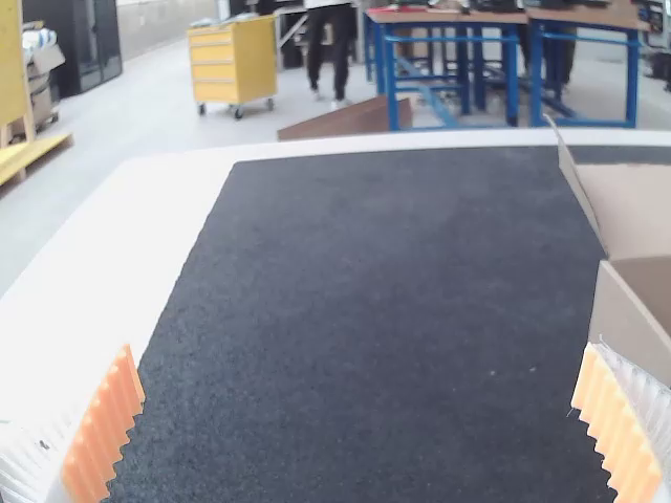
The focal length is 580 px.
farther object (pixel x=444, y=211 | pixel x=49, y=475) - pixel x=444, y=211
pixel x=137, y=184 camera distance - 890 millimeters
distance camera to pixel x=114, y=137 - 4291 millimeters
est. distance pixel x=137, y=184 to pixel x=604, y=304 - 761 millimeters
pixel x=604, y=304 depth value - 386 millimeters
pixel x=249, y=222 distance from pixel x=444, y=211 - 242 millimeters
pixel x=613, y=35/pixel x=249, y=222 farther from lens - pixel x=613, y=35
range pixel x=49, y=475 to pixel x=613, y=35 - 3693 millimeters
